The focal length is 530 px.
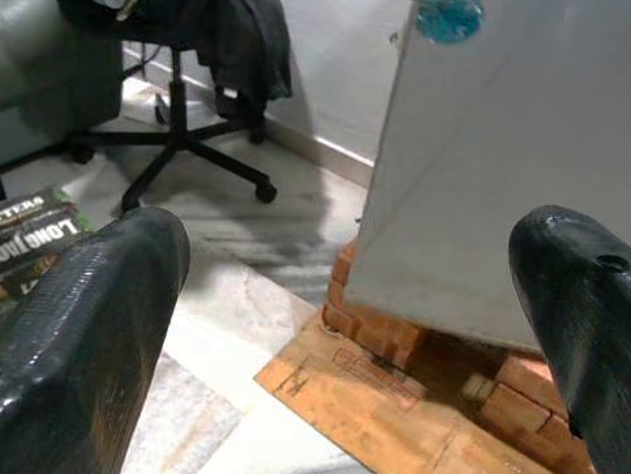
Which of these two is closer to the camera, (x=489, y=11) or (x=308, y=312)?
(x=489, y=11)

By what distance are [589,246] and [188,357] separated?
101.1 cm

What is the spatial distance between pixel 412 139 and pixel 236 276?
2.017ft

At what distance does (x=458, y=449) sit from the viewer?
0.947 metres

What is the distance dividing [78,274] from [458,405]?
1.041m

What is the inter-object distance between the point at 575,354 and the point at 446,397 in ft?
3.329

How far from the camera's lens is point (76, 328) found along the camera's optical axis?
2.46 inches

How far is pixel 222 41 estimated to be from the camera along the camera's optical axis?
102.8cm

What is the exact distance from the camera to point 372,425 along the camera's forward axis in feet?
3.162

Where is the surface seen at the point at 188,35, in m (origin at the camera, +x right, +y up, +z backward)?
(-0.257, 0.408, -1.045)

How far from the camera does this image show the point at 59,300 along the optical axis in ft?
0.214

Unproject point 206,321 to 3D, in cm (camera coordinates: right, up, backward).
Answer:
(-22.3, -17.3, -109.0)

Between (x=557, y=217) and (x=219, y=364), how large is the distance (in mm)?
984

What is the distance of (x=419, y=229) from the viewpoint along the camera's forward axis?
2.660ft

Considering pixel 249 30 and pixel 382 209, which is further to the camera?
pixel 249 30

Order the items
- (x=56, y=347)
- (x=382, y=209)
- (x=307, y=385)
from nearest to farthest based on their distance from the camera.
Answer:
(x=56, y=347)
(x=382, y=209)
(x=307, y=385)

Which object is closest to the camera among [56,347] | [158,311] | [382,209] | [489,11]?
[56,347]

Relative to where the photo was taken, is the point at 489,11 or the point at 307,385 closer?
the point at 489,11

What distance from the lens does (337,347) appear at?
1.083 metres

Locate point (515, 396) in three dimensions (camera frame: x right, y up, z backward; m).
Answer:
(0.343, -0.272, -0.908)

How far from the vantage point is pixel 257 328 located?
1.095 metres

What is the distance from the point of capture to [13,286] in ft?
3.161

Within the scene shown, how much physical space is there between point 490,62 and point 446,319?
44.4 cm
